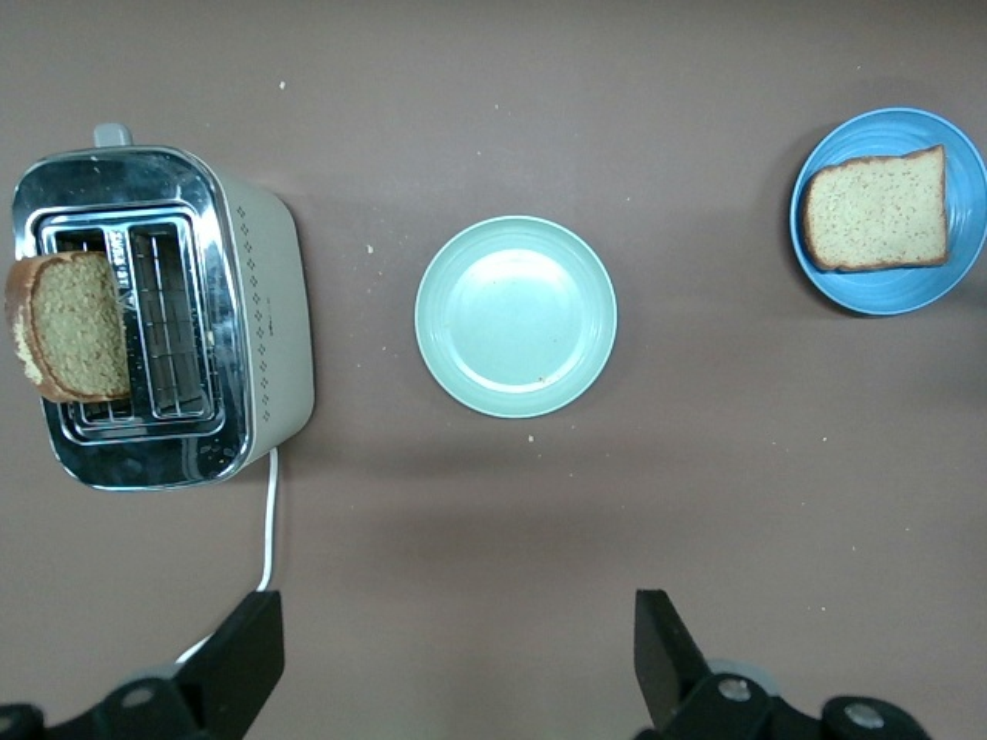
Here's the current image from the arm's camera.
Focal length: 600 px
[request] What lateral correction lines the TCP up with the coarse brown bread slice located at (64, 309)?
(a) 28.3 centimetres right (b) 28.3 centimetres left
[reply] (b) 28.3 centimetres left
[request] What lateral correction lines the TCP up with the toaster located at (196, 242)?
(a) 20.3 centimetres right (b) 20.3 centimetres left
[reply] (b) 20.3 centimetres left
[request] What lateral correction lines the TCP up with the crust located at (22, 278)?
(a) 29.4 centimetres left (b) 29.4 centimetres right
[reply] (a) 29.4 centimetres left
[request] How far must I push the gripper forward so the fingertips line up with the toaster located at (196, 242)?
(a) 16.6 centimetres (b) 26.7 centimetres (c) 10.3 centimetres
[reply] (b) 26.7 centimetres
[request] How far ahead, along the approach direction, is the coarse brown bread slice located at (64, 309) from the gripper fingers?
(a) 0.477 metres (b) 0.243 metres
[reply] (b) 0.243 metres
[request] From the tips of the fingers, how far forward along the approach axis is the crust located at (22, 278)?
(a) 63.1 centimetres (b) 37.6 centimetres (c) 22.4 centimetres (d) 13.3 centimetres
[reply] (c) 22.4 centimetres
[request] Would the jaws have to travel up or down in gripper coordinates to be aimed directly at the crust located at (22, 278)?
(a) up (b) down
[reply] (a) up
